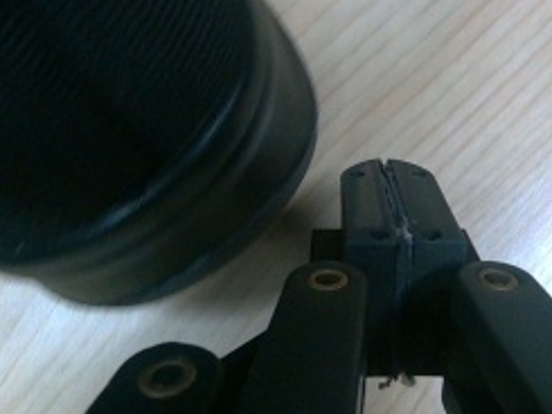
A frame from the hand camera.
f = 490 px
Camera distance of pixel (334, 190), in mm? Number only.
132

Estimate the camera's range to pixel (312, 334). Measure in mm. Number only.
63

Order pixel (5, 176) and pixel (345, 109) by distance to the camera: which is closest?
pixel (5, 176)

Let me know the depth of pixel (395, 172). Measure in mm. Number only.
98

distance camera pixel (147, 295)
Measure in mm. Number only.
104

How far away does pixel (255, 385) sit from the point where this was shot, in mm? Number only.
55

